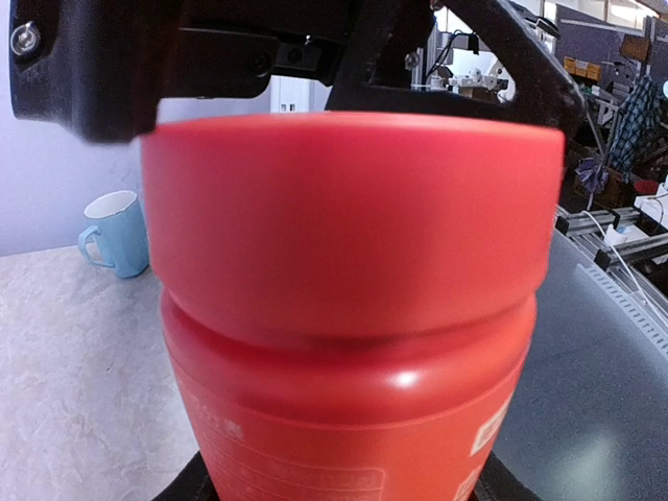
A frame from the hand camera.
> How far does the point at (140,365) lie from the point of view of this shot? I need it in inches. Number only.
14.2
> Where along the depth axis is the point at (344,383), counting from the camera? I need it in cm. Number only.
4.3
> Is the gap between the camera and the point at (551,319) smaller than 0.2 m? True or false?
False.
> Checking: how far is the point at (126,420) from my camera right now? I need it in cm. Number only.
30.0
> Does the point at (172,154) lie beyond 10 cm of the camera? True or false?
False.
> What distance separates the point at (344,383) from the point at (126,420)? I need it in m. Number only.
0.364
